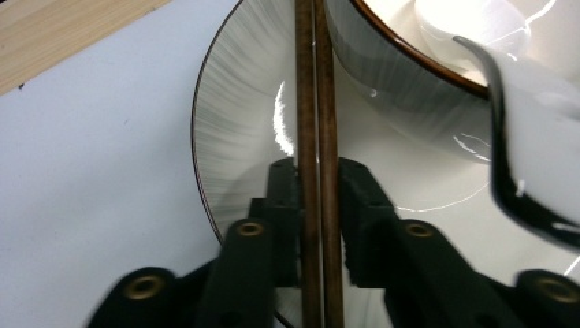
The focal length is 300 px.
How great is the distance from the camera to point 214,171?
4.13 inches

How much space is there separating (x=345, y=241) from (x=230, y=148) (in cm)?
5.8

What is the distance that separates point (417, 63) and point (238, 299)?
0.056m

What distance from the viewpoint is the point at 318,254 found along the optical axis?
8.2 centimetres

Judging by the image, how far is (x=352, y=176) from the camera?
85mm

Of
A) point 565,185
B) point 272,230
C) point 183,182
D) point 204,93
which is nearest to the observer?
point 565,185

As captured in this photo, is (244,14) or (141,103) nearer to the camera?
(244,14)

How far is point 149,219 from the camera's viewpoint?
127mm

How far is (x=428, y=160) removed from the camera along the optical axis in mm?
122

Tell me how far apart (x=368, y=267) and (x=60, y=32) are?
0.228 meters

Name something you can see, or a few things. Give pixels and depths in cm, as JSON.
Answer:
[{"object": "chopsticks", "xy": [315, 103], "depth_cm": 9.6}, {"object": "saucer", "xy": [233, 129], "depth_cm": 11.9}]

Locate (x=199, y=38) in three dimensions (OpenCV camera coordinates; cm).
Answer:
(-4.7, -6.5, 15.5)

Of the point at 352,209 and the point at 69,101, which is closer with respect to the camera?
the point at 352,209

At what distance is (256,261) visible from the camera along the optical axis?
57mm

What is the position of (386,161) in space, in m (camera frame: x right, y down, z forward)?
(0.041, -0.001, 0.123)

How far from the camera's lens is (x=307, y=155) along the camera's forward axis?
0.092 metres

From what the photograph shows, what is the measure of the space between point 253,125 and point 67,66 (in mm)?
111

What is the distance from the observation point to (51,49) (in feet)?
0.600
